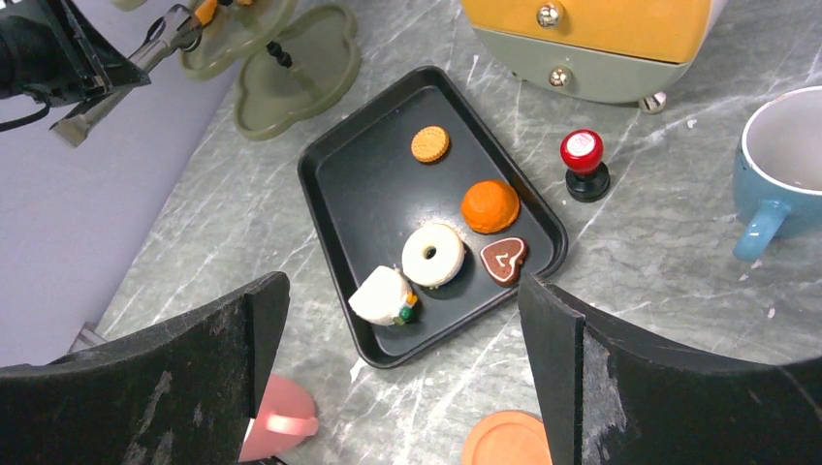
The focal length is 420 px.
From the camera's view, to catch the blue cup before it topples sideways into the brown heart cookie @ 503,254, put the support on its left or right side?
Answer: Left
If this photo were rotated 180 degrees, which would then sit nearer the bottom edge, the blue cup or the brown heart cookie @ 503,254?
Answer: The blue cup
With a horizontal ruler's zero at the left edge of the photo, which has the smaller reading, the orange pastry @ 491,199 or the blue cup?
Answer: The orange pastry
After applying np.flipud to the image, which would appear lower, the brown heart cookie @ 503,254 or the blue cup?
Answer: The blue cup
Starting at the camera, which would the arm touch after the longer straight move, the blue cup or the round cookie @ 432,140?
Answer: The round cookie
